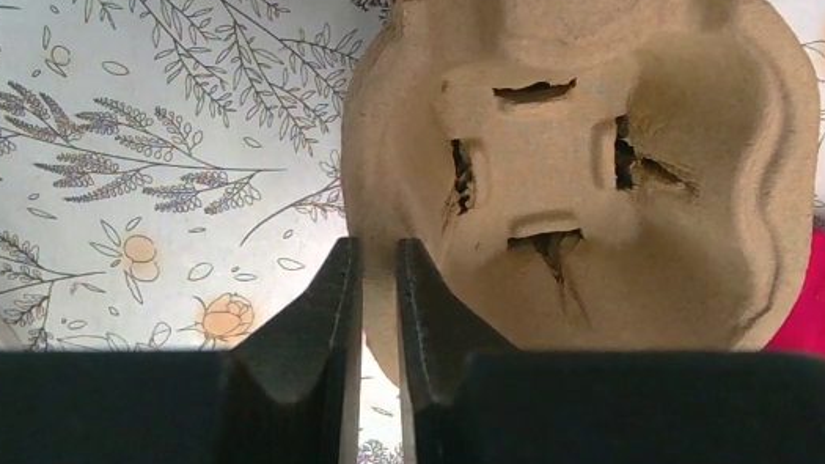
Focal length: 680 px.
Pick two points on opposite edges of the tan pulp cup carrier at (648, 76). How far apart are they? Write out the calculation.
Physical span ~ 9.7 cm
Endpoints: (355, 76), (813, 76)
Span in pixels = 813 - 355 = 458 px
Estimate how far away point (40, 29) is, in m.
0.203
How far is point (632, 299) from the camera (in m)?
0.174
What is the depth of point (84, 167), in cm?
21.8
